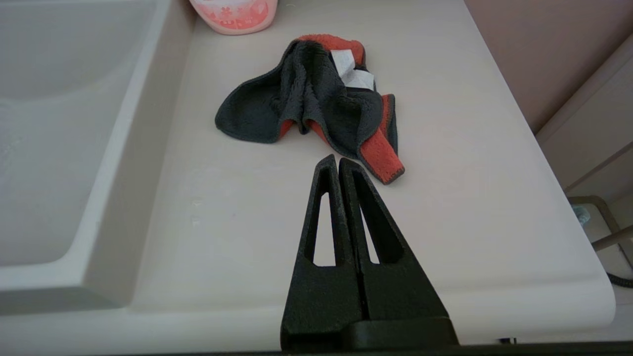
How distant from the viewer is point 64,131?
1.319 feet

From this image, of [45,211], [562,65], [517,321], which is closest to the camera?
[517,321]

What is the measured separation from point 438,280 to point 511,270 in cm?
6.0

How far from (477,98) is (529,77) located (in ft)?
1.167

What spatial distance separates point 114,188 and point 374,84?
0.858 feet

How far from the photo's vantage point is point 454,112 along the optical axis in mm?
331

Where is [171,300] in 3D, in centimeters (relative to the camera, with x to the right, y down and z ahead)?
(-11.5, 9.6, 24.9)

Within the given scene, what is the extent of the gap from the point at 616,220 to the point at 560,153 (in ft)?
1.904

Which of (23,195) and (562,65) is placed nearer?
(23,195)

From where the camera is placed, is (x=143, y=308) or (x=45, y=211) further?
(x=45, y=211)

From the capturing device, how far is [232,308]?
24.1cm

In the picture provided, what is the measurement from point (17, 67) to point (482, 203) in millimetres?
601

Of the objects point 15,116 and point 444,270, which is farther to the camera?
point 15,116

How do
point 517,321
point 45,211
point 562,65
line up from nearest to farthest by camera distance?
point 517,321 < point 45,211 < point 562,65

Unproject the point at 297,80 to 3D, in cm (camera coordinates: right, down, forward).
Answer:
(-2.0, -9.8, 31.6)

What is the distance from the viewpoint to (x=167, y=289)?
0.253 m

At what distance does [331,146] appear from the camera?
30.5 cm

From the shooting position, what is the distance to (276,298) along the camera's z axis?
246 mm

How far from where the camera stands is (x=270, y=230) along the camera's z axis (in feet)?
0.897

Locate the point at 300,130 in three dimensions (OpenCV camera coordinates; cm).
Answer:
(-1.7, -4.8, 31.4)

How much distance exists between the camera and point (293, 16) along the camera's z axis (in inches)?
16.34

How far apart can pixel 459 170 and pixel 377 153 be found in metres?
0.080

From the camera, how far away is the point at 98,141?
1.246ft
